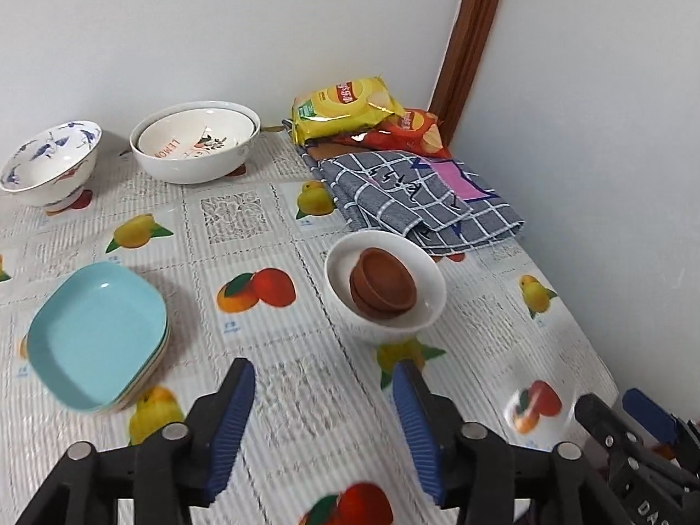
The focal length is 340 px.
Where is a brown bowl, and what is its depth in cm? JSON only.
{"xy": [382, 281], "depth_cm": 32.2}
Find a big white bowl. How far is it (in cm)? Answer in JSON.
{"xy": [47, 172], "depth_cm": 39.0}
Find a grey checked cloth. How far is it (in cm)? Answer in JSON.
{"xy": [440, 205], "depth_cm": 45.5}
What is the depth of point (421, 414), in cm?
8.4
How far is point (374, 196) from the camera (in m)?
0.39
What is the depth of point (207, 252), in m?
0.37
